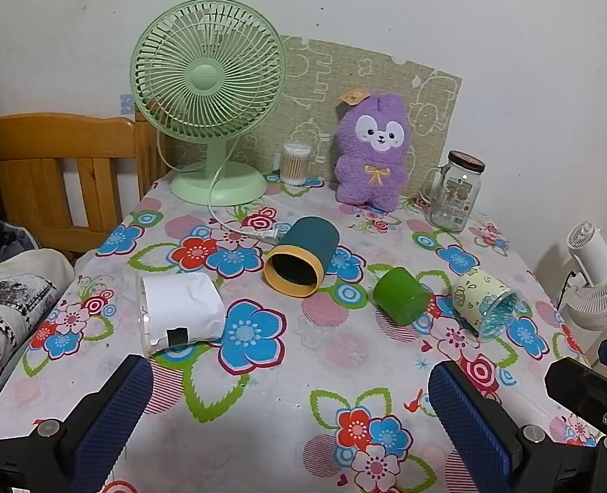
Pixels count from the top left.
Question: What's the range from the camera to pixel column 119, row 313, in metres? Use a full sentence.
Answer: Pixel column 119, row 313 appears at a camera distance of 0.308 m.

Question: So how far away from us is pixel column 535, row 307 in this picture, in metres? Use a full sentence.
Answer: The image puts pixel column 535, row 307 at a depth of 0.432 m.

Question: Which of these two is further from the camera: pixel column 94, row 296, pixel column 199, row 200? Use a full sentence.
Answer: Between pixel column 94, row 296 and pixel column 199, row 200, the one lying at greater depth is pixel column 199, row 200.

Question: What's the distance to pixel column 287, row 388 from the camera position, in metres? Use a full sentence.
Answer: Pixel column 287, row 388 appears at a camera distance of 0.274 m.

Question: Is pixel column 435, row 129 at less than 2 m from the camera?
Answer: yes

